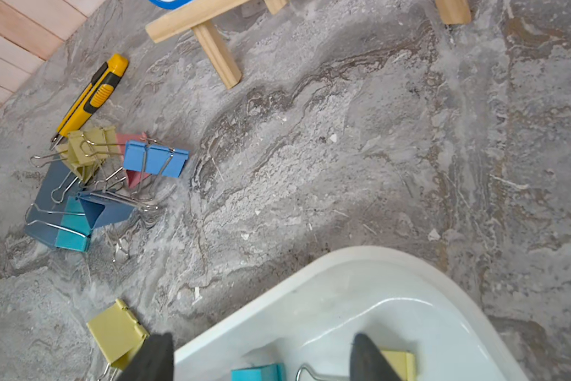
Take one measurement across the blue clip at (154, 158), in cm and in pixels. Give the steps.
True size ≈ 5.3 cm
Edges: (124, 155), (185, 163)
Apparent size = √((185 - 124)² + (163 - 155)²) = 62 px
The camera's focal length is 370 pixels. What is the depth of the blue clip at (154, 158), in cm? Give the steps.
Distance from the camera = focal length × true size / apparent size = 370 × 5.3 / 62 = 31.6 cm
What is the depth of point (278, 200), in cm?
27.6
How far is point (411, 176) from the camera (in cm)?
22.4
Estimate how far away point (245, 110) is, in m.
0.326
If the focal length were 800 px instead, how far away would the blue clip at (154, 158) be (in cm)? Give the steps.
Distance from the camera = focal length × true size / apparent size = 800 × 5.3 / 62 = 68.4 cm
